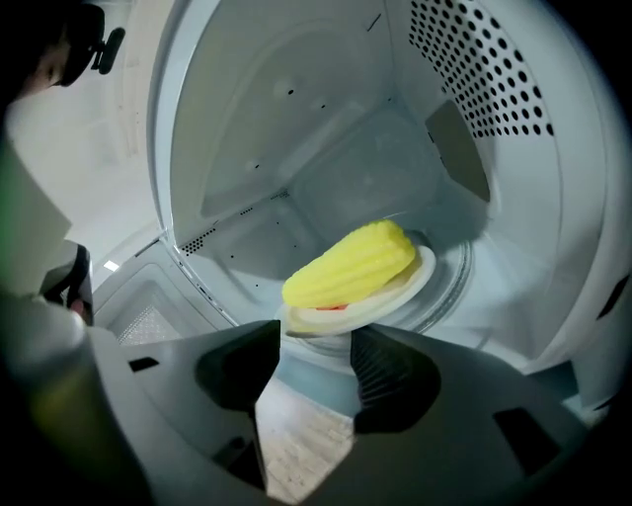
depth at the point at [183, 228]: 135 millimetres.
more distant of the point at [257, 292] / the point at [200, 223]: The point at [257, 292].
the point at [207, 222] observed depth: 186 millimetres.
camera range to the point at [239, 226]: 247 millimetres.
